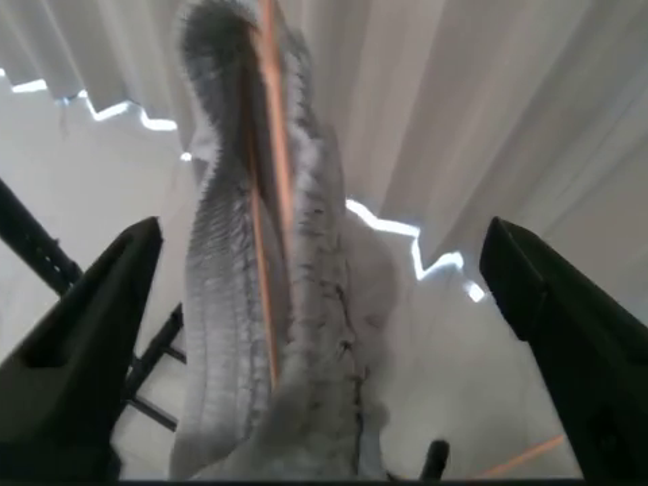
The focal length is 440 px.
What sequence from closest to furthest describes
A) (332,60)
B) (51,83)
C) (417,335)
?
1. (332,60)
2. (417,335)
3. (51,83)

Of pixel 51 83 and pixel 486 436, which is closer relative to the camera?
pixel 486 436

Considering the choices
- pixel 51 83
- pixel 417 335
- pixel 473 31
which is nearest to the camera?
pixel 473 31

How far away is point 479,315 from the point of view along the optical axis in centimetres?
122.0

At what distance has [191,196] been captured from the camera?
1.325 metres

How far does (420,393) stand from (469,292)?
325mm

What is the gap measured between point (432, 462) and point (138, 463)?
0.663 m

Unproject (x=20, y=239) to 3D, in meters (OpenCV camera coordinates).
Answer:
(-0.395, -0.004, 0.532)

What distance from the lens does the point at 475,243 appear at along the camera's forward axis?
3.867ft

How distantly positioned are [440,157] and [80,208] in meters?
1.040

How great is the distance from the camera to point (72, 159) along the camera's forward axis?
1.355 m

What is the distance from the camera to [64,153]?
136.5 cm

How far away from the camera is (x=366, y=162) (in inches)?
46.74

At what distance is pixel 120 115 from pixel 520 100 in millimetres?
1265

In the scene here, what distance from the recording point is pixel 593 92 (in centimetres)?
74.8

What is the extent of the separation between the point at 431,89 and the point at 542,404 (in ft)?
2.645

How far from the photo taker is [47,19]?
1.223m

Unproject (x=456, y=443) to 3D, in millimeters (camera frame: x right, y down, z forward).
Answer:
(310, 473, 1052)

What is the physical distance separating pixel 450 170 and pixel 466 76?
26.0cm

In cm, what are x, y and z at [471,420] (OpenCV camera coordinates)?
(35.3, 42.9, 108.1)

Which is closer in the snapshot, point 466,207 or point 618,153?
point 618,153

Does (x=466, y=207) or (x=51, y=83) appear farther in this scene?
(x=51, y=83)

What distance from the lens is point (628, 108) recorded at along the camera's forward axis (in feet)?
2.434
